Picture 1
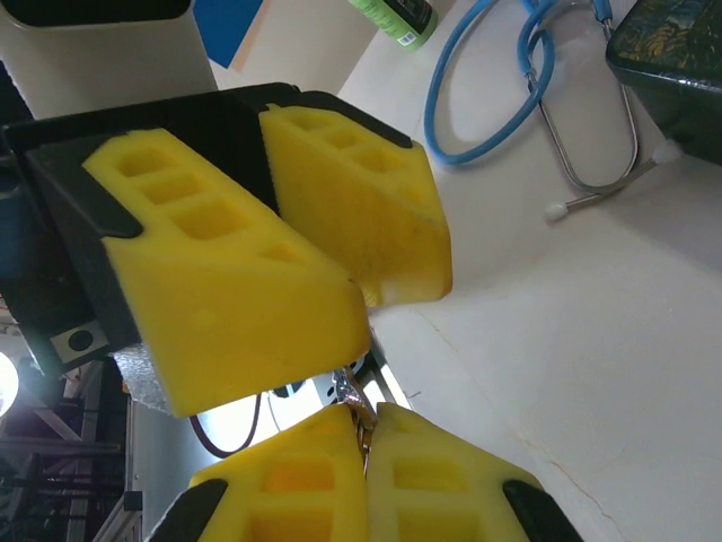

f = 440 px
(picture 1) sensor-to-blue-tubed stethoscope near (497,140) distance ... 33.4 centimeters
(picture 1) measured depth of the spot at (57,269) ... 11.6 centimeters
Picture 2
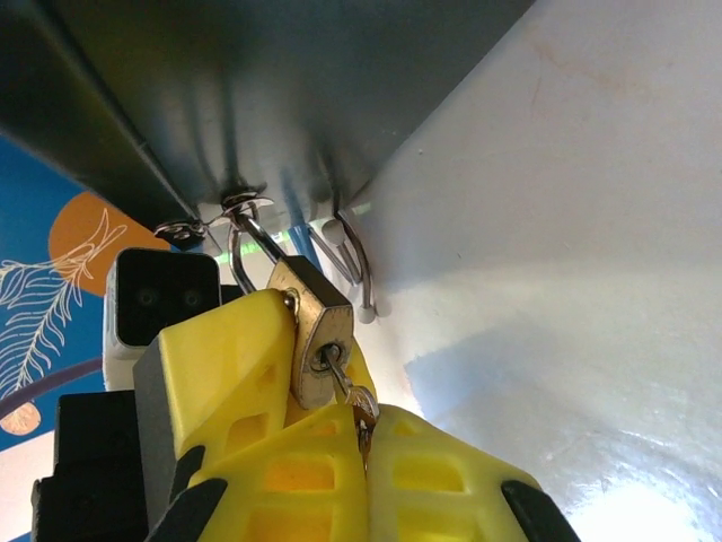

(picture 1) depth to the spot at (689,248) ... 22.9 centimeters
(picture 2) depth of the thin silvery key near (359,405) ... 9.0 centimeters
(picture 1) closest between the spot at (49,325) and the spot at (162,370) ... The spot at (162,370)
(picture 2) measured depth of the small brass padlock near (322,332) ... 9.8 centimeters
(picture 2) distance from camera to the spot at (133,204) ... 10.5 centimeters
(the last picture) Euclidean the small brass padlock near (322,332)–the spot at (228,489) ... 4.2 centimeters
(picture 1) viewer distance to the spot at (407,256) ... 9.2 centimeters
